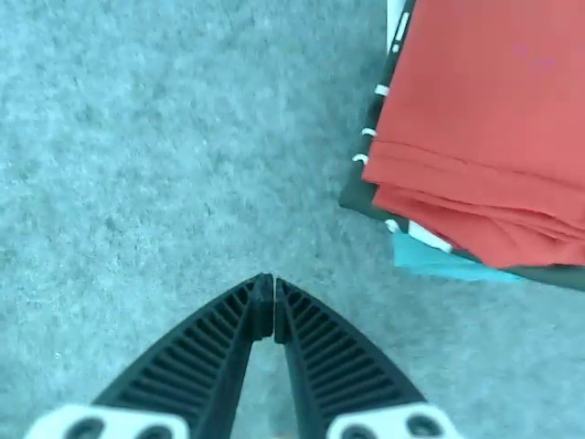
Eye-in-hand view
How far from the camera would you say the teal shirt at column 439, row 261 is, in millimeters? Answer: Approx. 209 mm.
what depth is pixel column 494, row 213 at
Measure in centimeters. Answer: Approx. 17.1 cm.
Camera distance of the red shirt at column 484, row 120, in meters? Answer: Approx. 0.164 m.
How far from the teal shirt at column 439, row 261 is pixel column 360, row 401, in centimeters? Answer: Approx. 13.9 cm.
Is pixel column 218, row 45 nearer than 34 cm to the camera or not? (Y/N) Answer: Y.
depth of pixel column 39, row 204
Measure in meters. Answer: Approx. 0.257 m.
